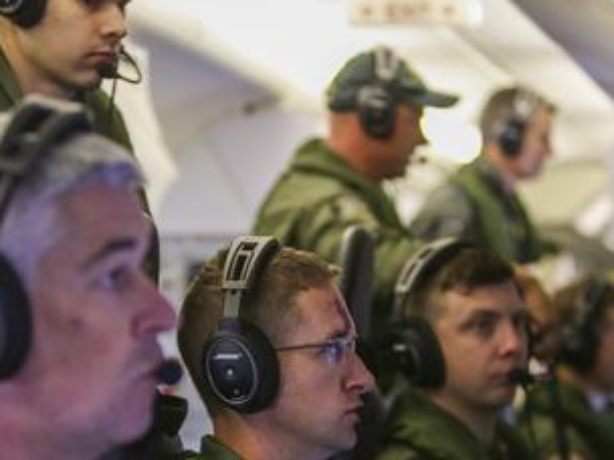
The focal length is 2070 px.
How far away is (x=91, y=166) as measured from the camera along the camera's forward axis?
6.03 ft

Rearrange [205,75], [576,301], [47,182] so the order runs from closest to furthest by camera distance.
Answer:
[47,182] → [576,301] → [205,75]

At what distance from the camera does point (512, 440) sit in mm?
4741

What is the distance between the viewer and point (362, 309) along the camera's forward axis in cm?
367

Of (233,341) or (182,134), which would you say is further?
(182,134)

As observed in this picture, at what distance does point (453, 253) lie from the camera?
417 cm

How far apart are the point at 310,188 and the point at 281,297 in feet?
6.28

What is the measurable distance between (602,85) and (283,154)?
12.5ft

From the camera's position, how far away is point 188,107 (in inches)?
397

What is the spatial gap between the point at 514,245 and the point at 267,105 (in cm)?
509

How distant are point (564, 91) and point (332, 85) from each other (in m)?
6.83

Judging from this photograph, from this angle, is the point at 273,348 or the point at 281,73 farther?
the point at 281,73

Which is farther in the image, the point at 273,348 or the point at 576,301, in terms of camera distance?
the point at 576,301

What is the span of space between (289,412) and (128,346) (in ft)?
3.97

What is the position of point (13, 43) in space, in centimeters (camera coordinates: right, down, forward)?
(-49, -31, 345)

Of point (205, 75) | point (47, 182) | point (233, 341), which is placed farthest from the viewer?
point (205, 75)

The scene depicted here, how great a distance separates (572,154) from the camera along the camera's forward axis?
14.7 meters

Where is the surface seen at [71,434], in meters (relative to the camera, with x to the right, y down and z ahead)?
(-0.21, 0.18, 1.86)

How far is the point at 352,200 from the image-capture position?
4920 millimetres

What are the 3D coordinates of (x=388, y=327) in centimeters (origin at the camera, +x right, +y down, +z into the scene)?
(16, 19, 408)

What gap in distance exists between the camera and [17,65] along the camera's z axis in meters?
3.44

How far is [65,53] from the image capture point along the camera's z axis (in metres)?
3.43

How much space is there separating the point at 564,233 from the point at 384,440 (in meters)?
6.07
